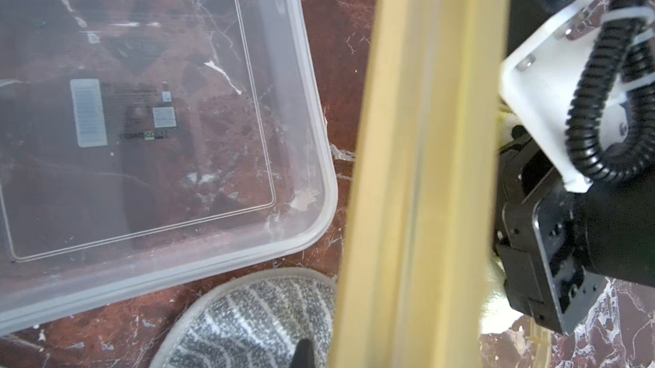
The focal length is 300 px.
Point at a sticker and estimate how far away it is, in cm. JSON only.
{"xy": [89, 118], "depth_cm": 16.6}
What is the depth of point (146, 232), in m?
0.172
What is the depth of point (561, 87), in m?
0.124
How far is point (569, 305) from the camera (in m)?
0.132
